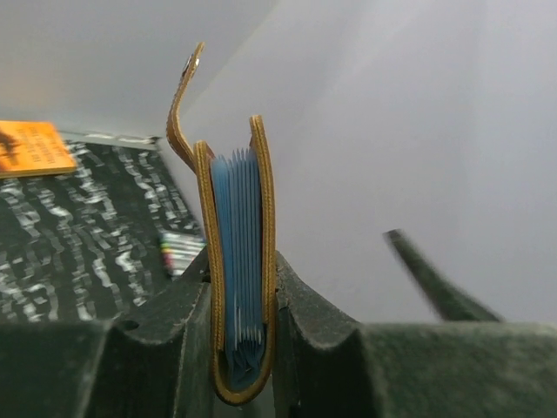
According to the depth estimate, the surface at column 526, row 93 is 22.8 inches from the camera.
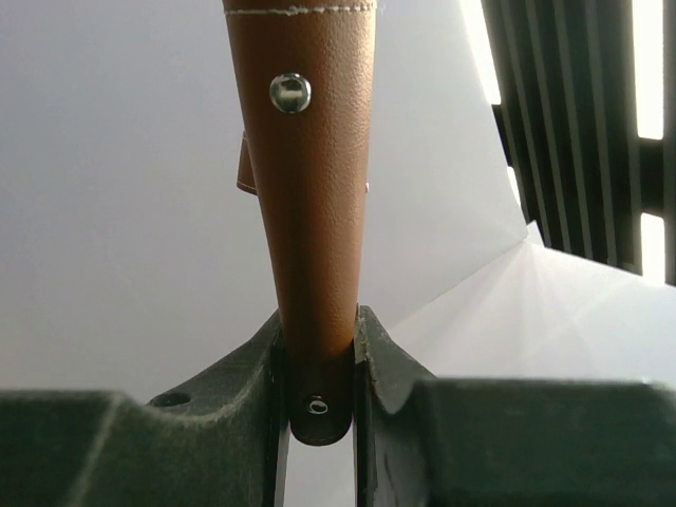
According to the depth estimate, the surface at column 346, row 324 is 4.3 inches from the camera.
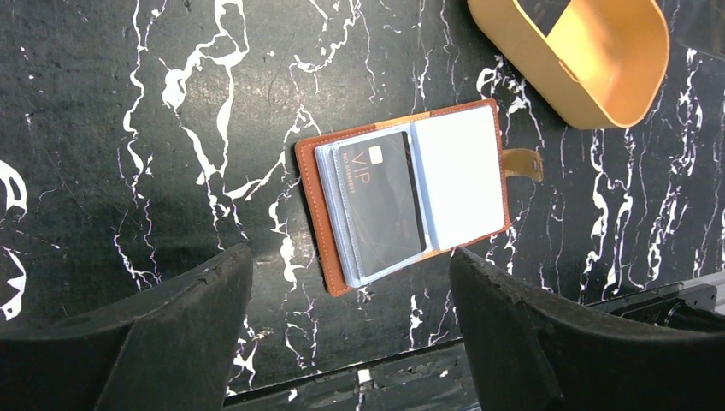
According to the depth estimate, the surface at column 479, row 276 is 4.5 inches from the camera.
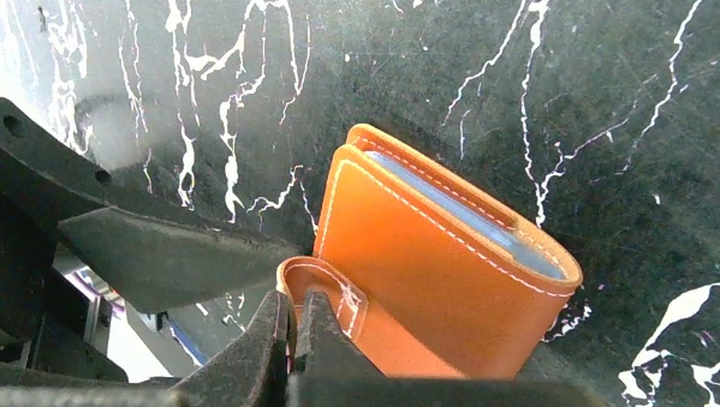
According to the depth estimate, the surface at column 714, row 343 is 4.6 inches from the camera.
